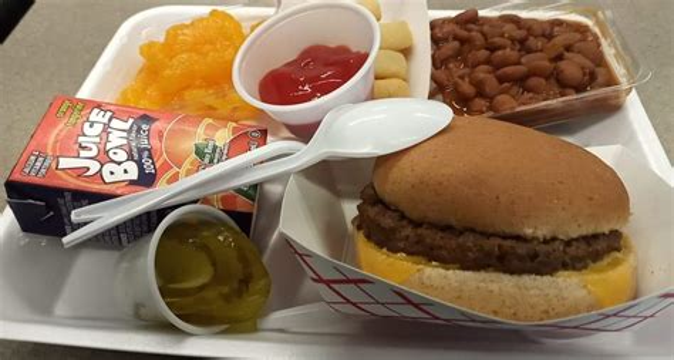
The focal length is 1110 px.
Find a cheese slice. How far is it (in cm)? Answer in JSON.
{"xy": [595, 278], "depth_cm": 37.2}
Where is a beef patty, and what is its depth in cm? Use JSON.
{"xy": [479, 244], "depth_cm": 37.3}
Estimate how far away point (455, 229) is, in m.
0.381
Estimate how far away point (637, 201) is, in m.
0.412
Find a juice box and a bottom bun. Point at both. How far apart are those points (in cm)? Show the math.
Juice box: pixel (118, 164), depth ≈ 43.3 cm
Bottom bun: pixel (509, 288), depth ≈ 37.1 cm
Gap in the image plane ≈ 14.9 cm
Depth gap = 43.3 − 37.1 = 6.2 cm
Distance = √(gap in the image plane² + depth gap²) = √(14.9² + 6.2²) = 16.1 cm
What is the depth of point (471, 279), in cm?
37.4
